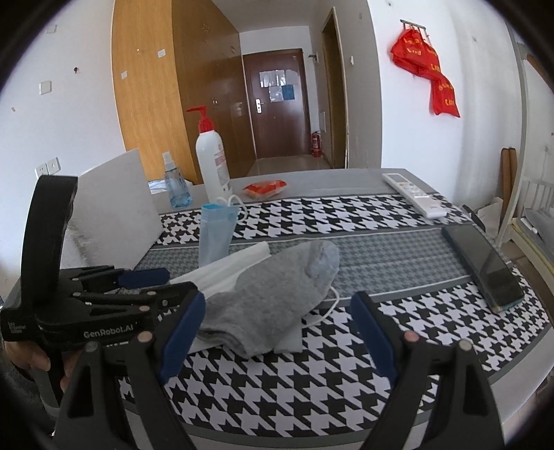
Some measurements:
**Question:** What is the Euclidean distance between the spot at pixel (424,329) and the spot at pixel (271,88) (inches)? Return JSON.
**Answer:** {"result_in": 152.0}

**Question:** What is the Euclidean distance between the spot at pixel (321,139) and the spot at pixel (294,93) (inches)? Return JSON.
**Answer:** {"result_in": 37.6}

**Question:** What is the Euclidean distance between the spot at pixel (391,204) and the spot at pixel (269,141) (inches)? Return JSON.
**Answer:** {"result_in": 142.1}

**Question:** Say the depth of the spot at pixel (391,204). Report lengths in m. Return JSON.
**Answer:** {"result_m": 0.335}

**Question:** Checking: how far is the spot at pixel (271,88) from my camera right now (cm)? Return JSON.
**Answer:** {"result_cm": 299.6}

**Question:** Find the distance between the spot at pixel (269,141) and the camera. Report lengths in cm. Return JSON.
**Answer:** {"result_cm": 354.2}

